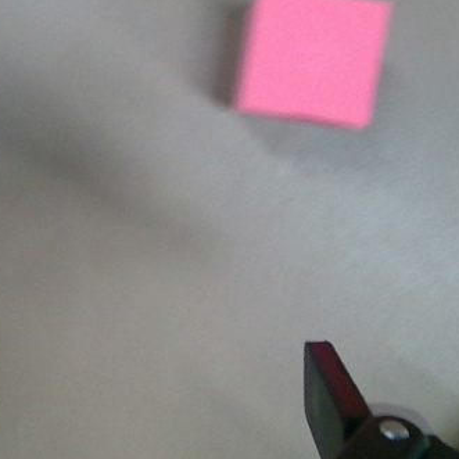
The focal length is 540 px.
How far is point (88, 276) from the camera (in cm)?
31.1
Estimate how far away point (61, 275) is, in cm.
31.1
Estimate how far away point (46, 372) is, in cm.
31.5
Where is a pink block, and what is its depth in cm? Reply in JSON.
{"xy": [315, 43], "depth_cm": 24.5}
